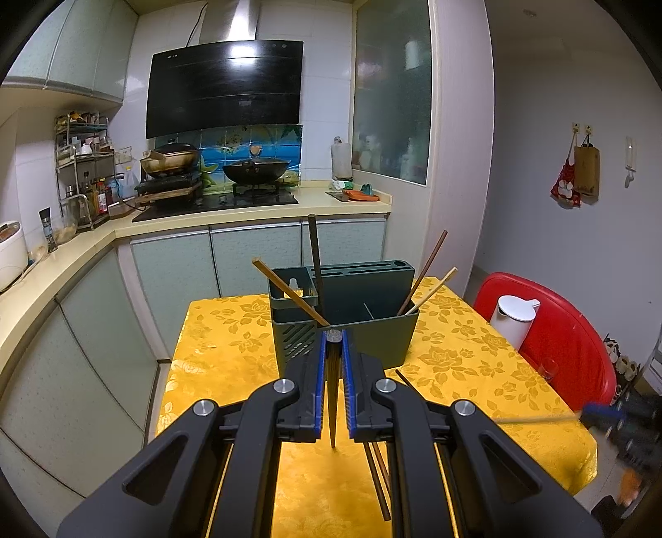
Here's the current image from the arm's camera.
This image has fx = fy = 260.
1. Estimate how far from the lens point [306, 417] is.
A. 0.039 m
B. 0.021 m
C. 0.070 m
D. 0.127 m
C. 0.070 m
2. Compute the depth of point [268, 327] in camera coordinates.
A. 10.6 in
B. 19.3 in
B. 19.3 in
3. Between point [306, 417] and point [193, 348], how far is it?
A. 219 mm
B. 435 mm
B. 435 mm
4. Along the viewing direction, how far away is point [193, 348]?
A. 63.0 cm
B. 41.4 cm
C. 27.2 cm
B. 41.4 cm
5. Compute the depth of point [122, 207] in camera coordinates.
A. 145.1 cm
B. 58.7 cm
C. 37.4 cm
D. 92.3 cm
D. 92.3 cm
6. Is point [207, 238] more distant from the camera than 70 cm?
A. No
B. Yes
B. Yes
